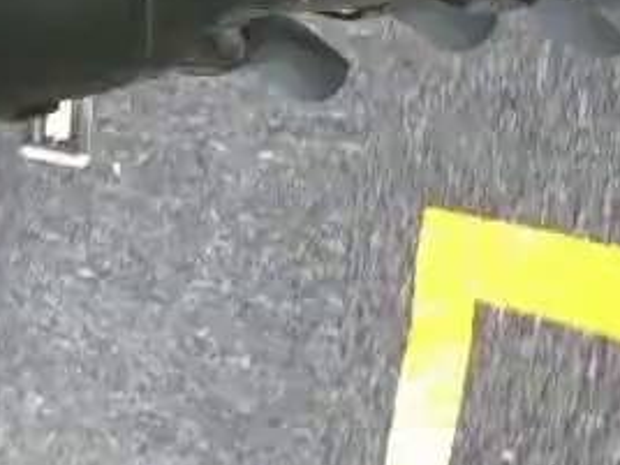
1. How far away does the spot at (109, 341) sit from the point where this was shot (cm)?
115.1 centimeters
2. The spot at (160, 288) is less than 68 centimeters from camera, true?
nope
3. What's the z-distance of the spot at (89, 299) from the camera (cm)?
117.6 centimeters
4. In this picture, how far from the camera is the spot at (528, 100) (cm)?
74.9 centimeters
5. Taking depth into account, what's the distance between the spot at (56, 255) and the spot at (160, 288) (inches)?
7.6 inches
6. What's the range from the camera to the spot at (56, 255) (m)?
1.217 meters
